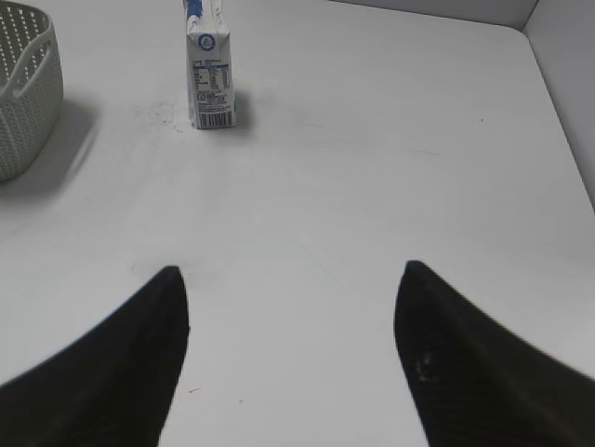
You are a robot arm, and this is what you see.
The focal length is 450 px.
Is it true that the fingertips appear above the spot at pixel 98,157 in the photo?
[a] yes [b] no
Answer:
b
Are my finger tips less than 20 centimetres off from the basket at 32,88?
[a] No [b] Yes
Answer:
a
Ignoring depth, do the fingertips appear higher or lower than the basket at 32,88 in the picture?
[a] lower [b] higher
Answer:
a
